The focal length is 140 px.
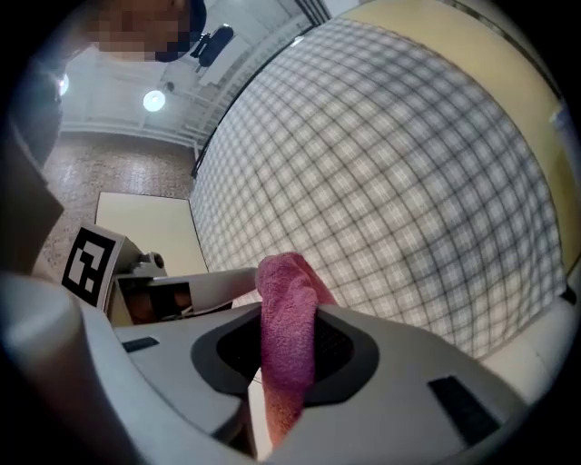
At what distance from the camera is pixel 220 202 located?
679 mm

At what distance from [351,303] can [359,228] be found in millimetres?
243

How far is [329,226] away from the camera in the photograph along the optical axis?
1.305 ft

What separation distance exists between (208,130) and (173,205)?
2.11m

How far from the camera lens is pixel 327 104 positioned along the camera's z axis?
337mm

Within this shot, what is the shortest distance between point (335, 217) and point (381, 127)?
28.7 cm

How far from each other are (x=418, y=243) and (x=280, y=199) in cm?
43.9

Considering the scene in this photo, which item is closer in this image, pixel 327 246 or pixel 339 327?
pixel 339 327

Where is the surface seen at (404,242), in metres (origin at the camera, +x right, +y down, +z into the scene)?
(0.296, 0.030, 0.295)

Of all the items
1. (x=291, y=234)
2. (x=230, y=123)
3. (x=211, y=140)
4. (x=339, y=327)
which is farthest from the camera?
(x=211, y=140)

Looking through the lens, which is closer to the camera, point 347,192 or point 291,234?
point 347,192

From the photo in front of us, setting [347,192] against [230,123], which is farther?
[230,123]

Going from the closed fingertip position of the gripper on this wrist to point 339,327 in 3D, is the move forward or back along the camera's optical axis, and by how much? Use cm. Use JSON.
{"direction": "back", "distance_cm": 4.4}

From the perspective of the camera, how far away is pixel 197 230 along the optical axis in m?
0.91

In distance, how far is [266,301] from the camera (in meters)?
0.09

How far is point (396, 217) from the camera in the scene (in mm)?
300

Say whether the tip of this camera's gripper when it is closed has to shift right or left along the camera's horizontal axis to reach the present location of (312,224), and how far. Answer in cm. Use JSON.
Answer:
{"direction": "right", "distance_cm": 7.7}

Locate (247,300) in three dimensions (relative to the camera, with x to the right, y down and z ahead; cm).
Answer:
(-23.0, 37.4, 67.1)

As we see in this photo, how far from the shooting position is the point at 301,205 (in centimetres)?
43.4

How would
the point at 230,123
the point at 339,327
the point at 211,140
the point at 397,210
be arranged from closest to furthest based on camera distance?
the point at 339,327 → the point at 397,210 → the point at 230,123 → the point at 211,140

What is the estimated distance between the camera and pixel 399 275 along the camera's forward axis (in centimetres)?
30.8

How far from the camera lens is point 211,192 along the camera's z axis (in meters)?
0.73

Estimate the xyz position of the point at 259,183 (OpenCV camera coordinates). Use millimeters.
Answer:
(-123, -183, 516)

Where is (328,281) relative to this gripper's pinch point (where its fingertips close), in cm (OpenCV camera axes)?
(12.9, 11.1, 31.4)

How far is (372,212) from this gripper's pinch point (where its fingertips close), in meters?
0.33

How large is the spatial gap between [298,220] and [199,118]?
2.81m

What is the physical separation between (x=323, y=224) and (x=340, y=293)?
229mm
